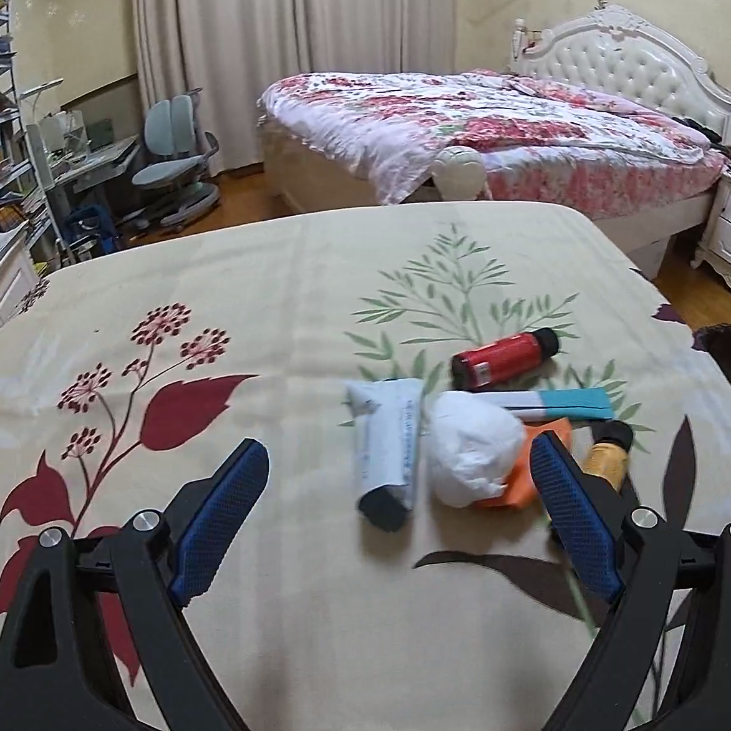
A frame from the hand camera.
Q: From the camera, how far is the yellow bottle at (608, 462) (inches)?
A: 6.1in
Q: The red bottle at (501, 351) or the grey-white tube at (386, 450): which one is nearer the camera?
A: the grey-white tube
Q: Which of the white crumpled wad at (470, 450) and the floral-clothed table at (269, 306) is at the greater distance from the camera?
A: the floral-clothed table
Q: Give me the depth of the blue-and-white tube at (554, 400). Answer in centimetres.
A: 20.0cm
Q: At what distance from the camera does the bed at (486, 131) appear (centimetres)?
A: 67.5cm
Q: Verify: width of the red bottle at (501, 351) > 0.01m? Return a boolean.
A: true
